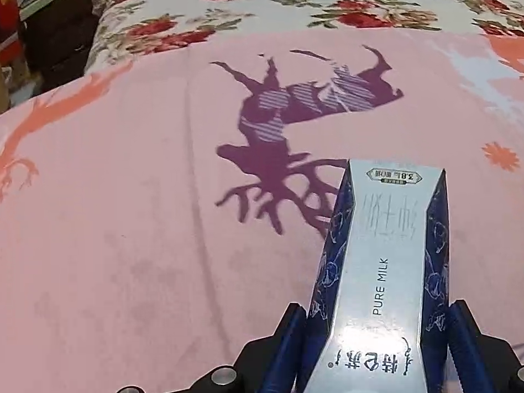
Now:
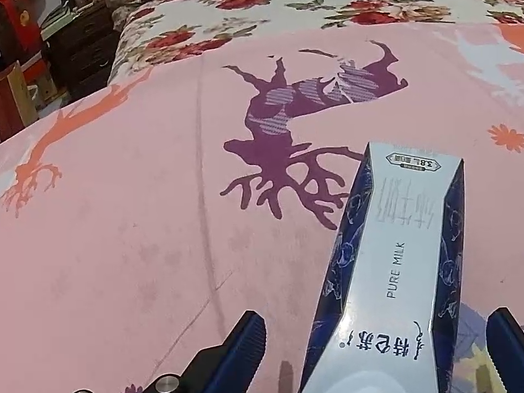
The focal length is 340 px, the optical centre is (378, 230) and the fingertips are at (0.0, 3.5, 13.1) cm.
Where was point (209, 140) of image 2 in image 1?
[200, 143]
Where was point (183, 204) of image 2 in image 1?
[176, 214]
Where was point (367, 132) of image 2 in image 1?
[365, 144]
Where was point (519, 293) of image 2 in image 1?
[515, 312]
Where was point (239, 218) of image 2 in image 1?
[238, 232]
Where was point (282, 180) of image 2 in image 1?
[281, 192]
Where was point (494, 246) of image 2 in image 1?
[492, 267]
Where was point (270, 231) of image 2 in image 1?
[271, 248]
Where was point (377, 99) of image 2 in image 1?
[373, 109]
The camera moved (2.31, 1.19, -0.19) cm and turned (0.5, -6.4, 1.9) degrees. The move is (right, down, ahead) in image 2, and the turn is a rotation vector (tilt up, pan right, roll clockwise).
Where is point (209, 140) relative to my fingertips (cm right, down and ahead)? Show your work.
In image 1: (200, 143)
Lens distortion: noticeable, but triangulation still works here
With the camera's turn undone = (200, 143) rotated by (-0.5, 6.4, -1.9) degrees = (244, 155)
Parallax in x = 244 − 209 = 35 px
Pixels from centre = 244 − 378 = -134 px
Depth = (focal length × move right − pixels from centre × move ahead) / parallax = (340 × 2.31 − (-134) × (-0.19)) / 35 = (785.4 − 25.46) / 35 = 759.94 / 35 = 21.7 cm
Right of the camera ≈ -12.2 cm
Down from the camera ≈ -6.5 cm
Offset = (right, down, depth) − fingertips = (-12.2, -6.5, 21.7) − (0.0, 3.5, 13.1) = (-12.2, -10.0, 8.6) cm
Would closing now pinch that exact spot? no
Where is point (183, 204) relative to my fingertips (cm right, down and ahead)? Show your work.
In image 1: (176, 214)
Lens distortion: noticeable, but triangulation still works here
With the camera's turn undone = (176, 214) rotated by (-0.5, 6.4, -1.9) degrees = (224, 224)
Parallax in x = 224 − 183 = 41 px
Pixels from centre = 224 − 378 = -154 px
Depth = (focal length × move right − pixels from centre × move ahead) / parallax = (340 × 2.31 − (-154) × (-0.19)) / 41 = (785.4 − 29.26) / 41 = 756.14 / 41 = 18.4 cm
Right of the camera ≈ -12.0 cm
Down from the camera ≈ -1.6 cm
Offset = (right, down, depth) − fingertips = (-12.0, -1.6, 18.4) − (0.0, 3.5, 13.1) = (-12.0, -5.1, 5.3) cm
Would closing now pinch that exact spot? no
